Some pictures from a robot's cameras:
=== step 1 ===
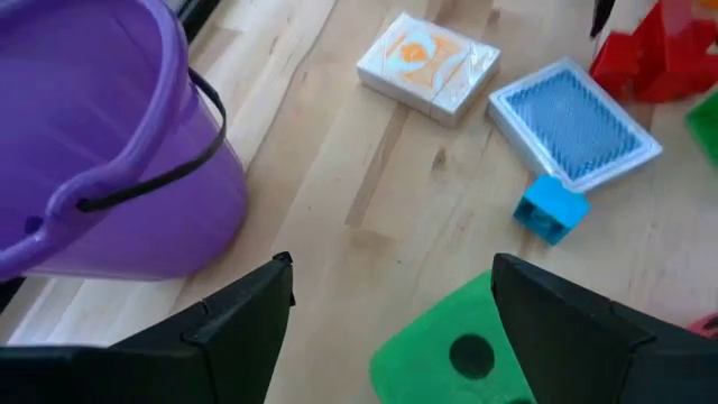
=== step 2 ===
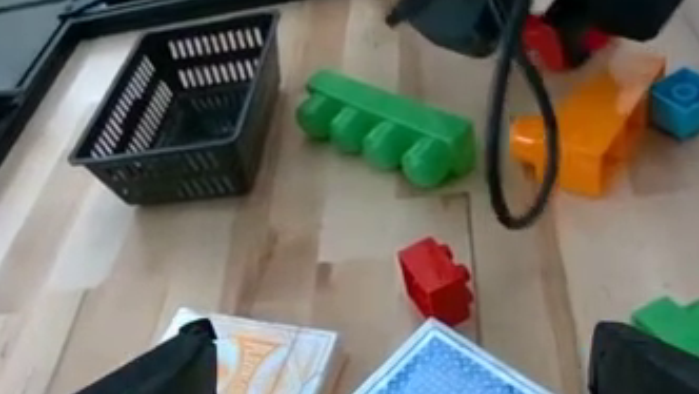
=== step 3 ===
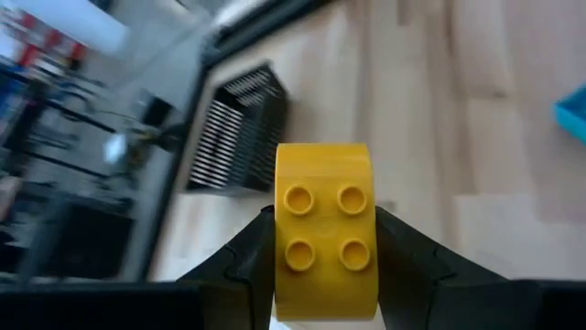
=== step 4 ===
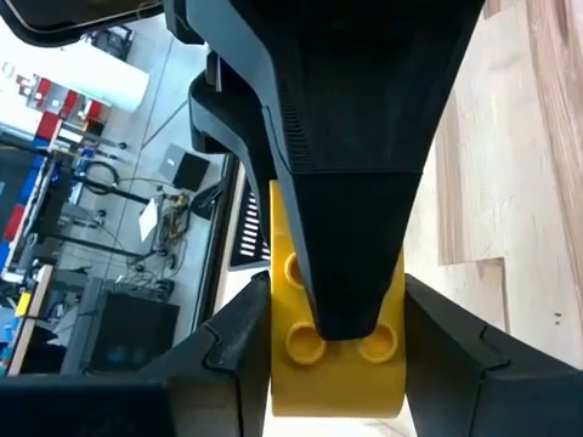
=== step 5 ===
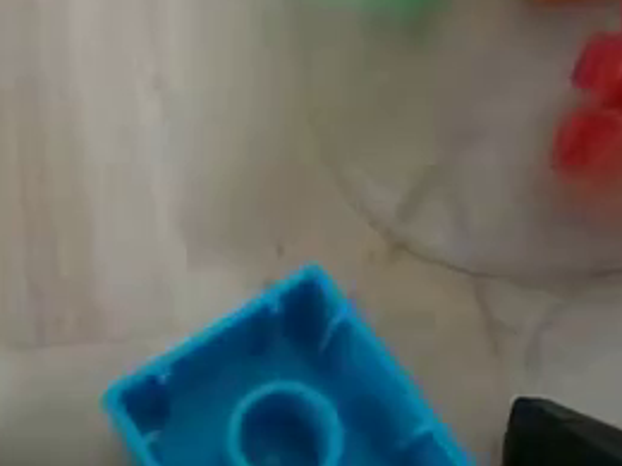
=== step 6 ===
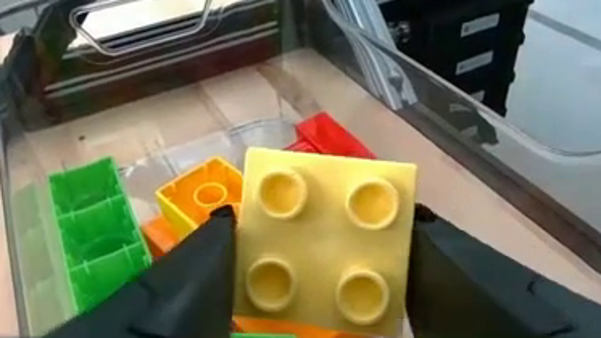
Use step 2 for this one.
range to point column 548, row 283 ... 33.6 centimeters
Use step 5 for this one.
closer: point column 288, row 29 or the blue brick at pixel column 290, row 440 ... The blue brick at pixel column 290, row 440
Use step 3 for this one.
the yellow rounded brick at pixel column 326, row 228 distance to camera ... 8.9 centimeters
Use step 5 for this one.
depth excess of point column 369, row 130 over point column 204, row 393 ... 3.6 centimeters
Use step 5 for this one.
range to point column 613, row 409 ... 11.9 centimeters
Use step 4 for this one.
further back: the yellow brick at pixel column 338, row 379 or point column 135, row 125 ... Point column 135, row 125
